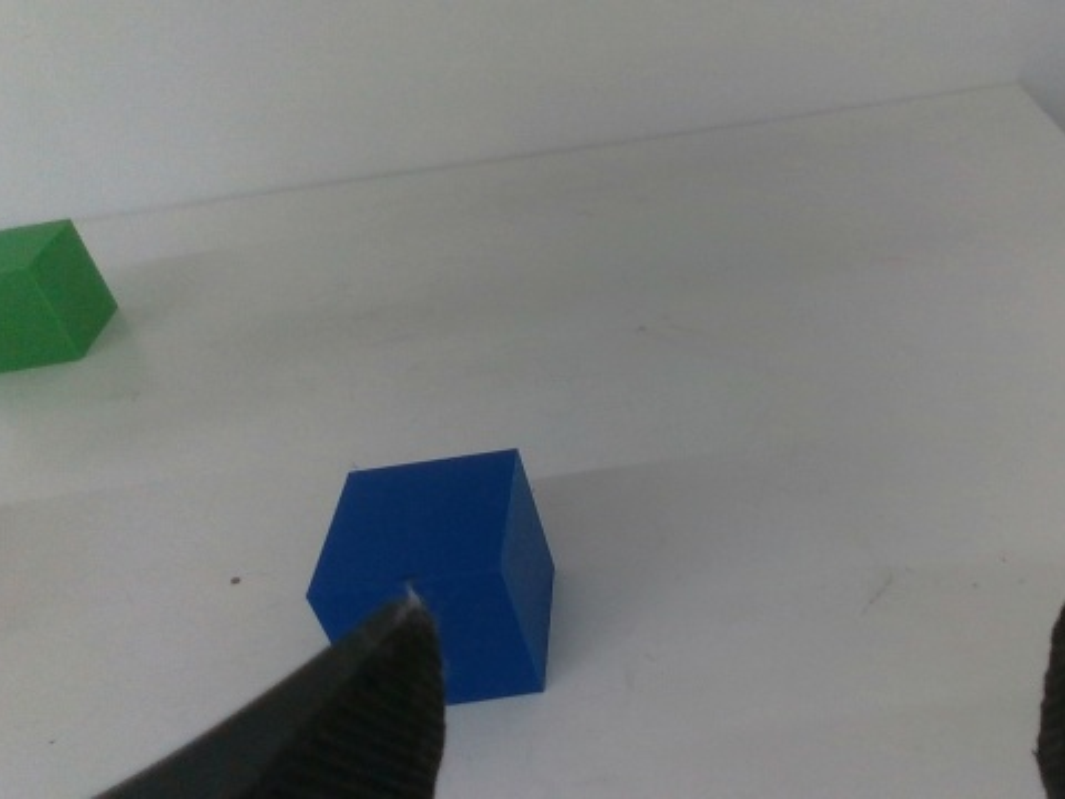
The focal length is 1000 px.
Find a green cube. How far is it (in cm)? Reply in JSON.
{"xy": [41, 289], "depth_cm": 46.5}
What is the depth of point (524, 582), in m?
0.272
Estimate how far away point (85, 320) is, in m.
0.495
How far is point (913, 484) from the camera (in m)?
0.327
